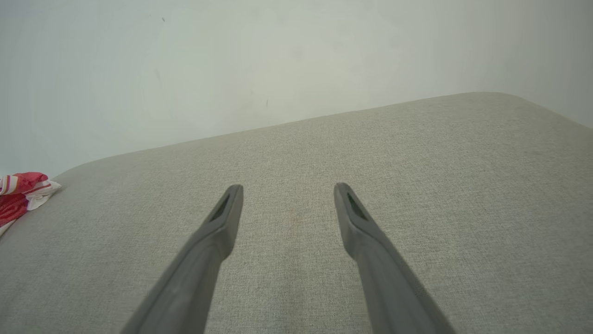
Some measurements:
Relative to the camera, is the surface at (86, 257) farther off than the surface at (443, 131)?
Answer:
No
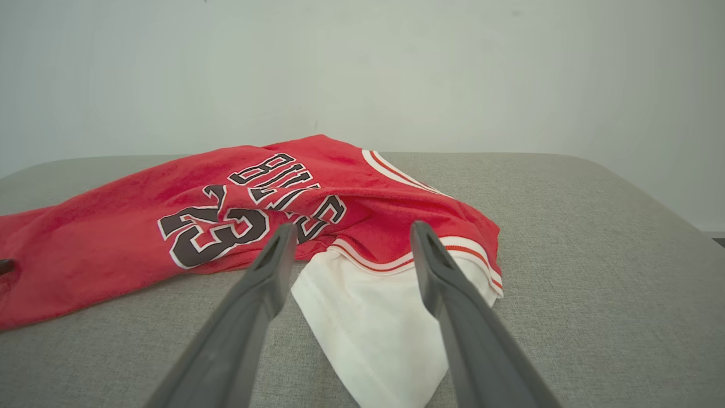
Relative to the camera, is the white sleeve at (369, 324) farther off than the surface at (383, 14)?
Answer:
No
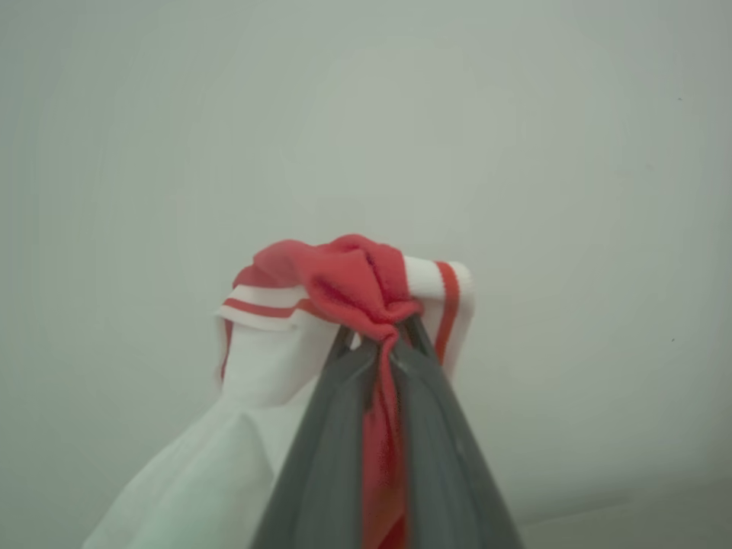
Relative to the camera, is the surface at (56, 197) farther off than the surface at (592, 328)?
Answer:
No
